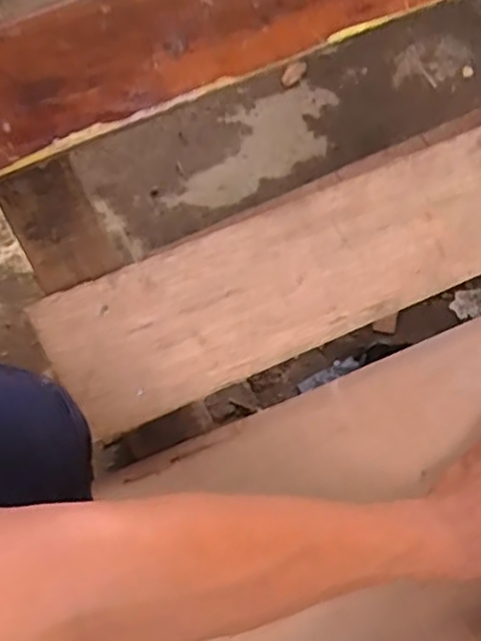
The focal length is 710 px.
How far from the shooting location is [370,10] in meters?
0.516

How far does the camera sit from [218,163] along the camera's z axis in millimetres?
1110

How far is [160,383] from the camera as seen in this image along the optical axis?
47.9 centimetres

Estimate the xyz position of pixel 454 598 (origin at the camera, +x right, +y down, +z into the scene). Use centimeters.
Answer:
(13.9, 18.1, 43.7)

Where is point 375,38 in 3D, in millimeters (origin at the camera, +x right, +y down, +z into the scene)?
(235, -478, 1256)

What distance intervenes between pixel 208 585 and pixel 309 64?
1.055m

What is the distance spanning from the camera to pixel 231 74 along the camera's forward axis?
0.499m

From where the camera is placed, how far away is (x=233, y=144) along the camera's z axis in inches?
44.12

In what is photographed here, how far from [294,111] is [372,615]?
0.875m

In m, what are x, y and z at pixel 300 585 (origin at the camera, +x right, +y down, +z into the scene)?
(0.029, 0.127, 0.324)

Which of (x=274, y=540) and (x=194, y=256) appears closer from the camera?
(x=274, y=540)

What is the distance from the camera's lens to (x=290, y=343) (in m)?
0.496

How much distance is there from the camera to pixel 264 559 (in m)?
0.306

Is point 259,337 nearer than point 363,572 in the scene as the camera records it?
No

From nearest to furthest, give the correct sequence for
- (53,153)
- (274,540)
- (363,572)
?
(274,540)
(363,572)
(53,153)

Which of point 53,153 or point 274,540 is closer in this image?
point 274,540

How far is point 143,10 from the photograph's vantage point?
1.614ft

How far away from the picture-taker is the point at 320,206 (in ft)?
1.641

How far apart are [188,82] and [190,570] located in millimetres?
338

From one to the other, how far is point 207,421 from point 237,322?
7.6 centimetres

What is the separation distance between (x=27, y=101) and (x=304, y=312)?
227 mm

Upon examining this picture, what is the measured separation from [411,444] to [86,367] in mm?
232

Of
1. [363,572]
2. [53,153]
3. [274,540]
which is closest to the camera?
[274,540]
